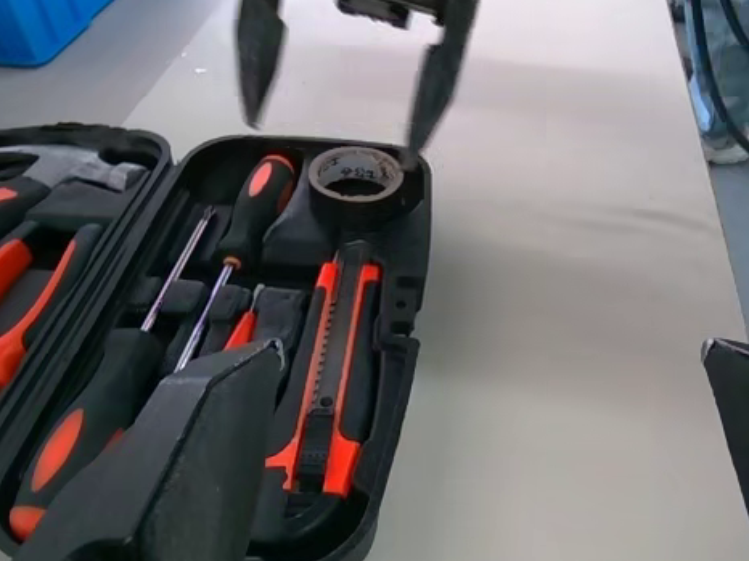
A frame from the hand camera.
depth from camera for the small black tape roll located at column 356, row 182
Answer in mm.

346 millimetres

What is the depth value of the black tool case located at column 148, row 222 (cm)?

31.3 centimetres

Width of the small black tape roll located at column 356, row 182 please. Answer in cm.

4.7 centimetres

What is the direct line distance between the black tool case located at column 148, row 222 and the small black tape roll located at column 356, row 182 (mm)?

108 millimetres

